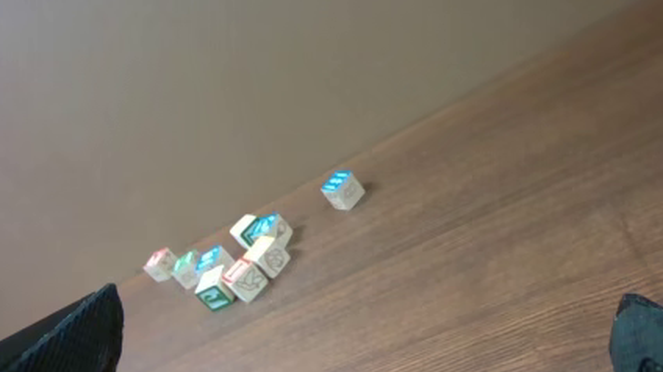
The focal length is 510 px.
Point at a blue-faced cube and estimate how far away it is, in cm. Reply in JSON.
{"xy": [218, 297], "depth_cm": 52.5}
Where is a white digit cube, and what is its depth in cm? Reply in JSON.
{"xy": [244, 280], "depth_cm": 50.5}
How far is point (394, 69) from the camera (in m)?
0.62
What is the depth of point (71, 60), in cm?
61.5
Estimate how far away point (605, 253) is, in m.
0.31
